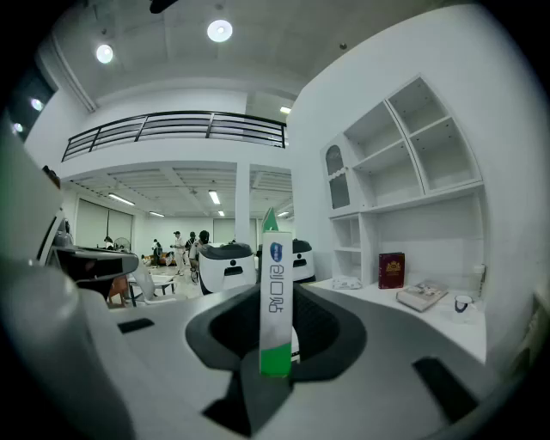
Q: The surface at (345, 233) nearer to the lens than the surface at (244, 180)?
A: Yes
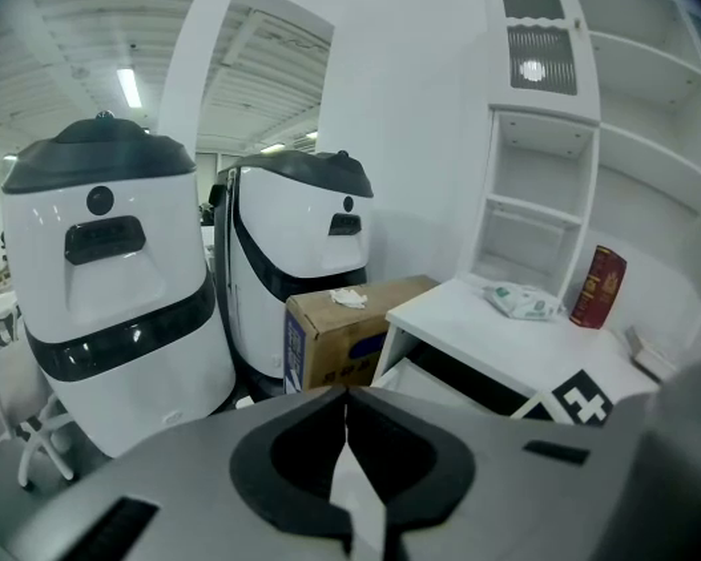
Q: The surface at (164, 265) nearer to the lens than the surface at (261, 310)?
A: Yes
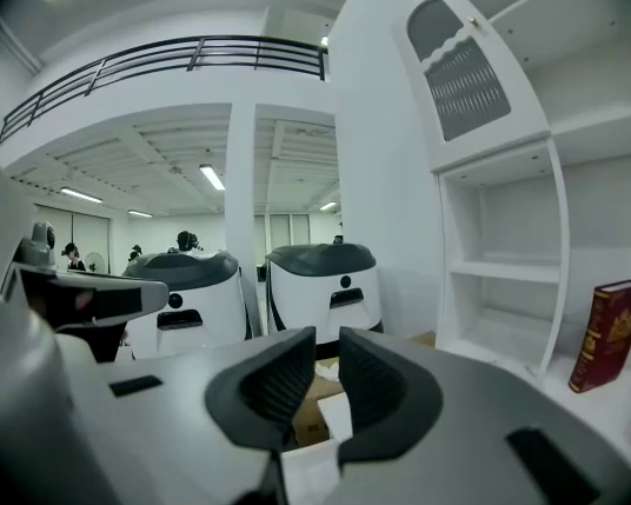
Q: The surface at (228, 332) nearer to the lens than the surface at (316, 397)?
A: No
